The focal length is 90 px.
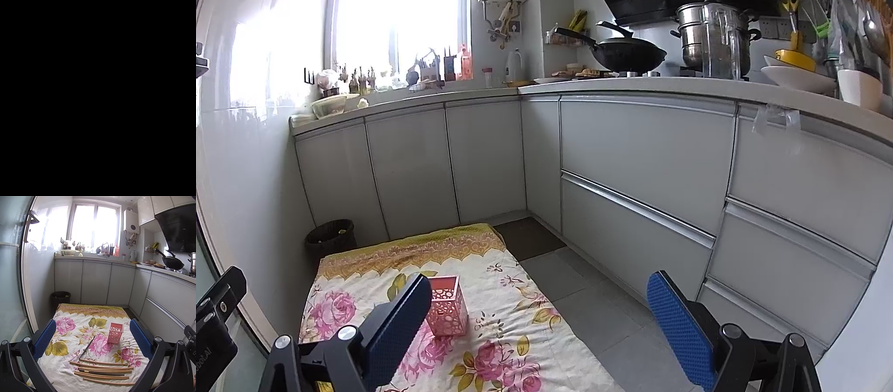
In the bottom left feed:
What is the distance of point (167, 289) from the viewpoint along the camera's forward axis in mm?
727

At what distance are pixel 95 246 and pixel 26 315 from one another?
178.8cm

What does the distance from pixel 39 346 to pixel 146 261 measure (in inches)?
75.06

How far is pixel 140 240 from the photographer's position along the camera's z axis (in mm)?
1505

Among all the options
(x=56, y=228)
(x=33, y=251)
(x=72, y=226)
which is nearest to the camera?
(x=33, y=251)

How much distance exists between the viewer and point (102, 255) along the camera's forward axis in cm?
160.8

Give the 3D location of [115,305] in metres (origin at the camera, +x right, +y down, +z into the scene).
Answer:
(0.286, 0.190, 1.515)

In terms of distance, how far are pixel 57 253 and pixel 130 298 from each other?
4.431 ft

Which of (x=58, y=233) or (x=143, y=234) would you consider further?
(x=143, y=234)

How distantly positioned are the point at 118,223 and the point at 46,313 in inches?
85.70

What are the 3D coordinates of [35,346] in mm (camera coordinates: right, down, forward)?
(-54, 46, 58)

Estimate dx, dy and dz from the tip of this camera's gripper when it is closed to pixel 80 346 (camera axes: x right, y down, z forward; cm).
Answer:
(-8.6, 24.5, 30.0)

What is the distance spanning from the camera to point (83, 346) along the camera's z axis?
17.13 inches

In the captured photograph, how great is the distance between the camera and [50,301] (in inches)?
42.92

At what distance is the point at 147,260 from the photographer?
1.530 meters

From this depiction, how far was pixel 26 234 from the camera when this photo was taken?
0.860ft

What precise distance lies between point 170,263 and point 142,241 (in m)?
0.908

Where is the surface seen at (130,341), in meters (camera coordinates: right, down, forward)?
(0.201, 0.292, 0.492)

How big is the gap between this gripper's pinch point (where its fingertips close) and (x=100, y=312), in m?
0.663

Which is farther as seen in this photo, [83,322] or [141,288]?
[141,288]

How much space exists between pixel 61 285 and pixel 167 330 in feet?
4.666

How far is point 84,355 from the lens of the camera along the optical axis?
38.5 centimetres

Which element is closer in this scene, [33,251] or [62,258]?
[33,251]

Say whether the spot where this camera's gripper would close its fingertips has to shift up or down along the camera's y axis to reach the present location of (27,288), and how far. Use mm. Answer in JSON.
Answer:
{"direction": "up", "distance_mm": 65}

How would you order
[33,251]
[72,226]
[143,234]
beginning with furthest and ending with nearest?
[72,226] → [143,234] → [33,251]

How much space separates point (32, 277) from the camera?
1.985ft

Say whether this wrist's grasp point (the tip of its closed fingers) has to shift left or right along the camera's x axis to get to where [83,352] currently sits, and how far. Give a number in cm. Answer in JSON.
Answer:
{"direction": "left", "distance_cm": 6.3}
